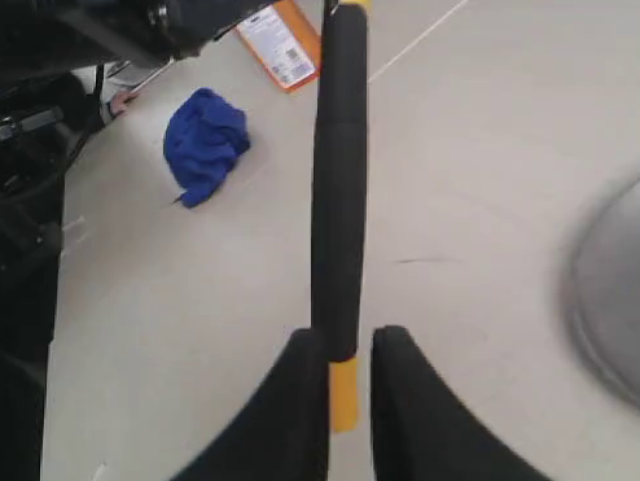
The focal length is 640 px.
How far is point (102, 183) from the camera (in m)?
1.237
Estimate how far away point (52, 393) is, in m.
0.658
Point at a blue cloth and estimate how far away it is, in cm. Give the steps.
Pixel: (206, 138)
Opposite edges: (176, 178), (230, 105)
Apparent span = sqrt((230 - 176)**2 + (178 - 105)**2) = 91 px
Real span ~ 13.5 cm
Distance from the camera = focal length * real span / apparent span = 640 * 13.5 / 91 = 94.9 cm
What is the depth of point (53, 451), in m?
0.569
